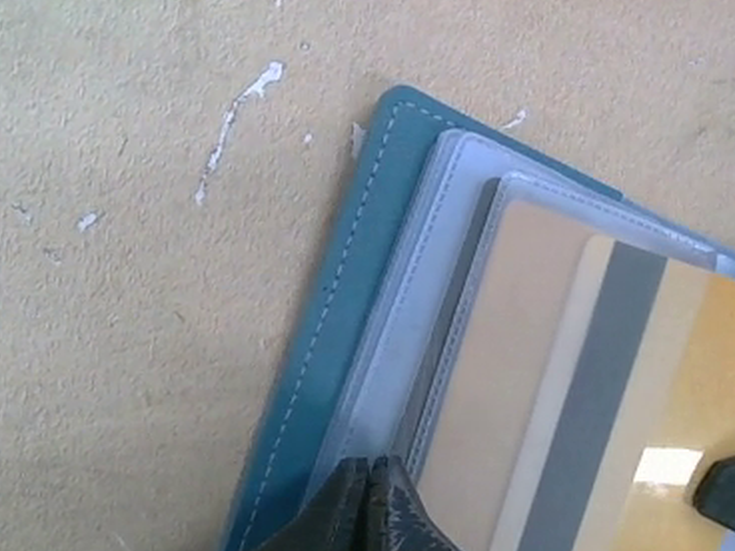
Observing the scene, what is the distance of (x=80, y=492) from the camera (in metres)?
0.138

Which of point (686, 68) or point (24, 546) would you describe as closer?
point (24, 546)

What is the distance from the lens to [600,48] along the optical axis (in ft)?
0.583

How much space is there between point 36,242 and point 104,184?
1.5 centimetres

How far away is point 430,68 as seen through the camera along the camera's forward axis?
0.162 m

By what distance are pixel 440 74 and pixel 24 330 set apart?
9.3cm

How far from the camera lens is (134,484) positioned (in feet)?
0.463

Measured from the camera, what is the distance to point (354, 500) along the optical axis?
115mm

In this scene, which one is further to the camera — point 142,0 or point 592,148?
point 592,148

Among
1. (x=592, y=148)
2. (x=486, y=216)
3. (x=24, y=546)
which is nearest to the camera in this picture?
(x=24, y=546)

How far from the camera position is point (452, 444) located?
0.510ft

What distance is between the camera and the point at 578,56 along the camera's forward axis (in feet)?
0.576

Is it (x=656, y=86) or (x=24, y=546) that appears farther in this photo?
(x=656, y=86)

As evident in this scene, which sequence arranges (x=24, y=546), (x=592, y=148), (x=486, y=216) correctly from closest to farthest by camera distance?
(x=24, y=546) → (x=486, y=216) → (x=592, y=148)

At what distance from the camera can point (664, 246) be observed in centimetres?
17.8

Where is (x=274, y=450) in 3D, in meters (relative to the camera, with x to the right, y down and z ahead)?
(-0.018, 0.034, 0.150)

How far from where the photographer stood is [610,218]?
17.1 cm

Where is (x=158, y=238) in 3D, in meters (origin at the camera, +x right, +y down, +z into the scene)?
(-0.037, -0.006, 0.142)

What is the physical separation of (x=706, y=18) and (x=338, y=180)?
0.105 metres

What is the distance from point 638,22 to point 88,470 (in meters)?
0.152

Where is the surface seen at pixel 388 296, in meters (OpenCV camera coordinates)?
(0.004, 0.004, 0.153)

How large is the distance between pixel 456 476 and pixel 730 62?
12.5 centimetres

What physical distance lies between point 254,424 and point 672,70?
0.128 m
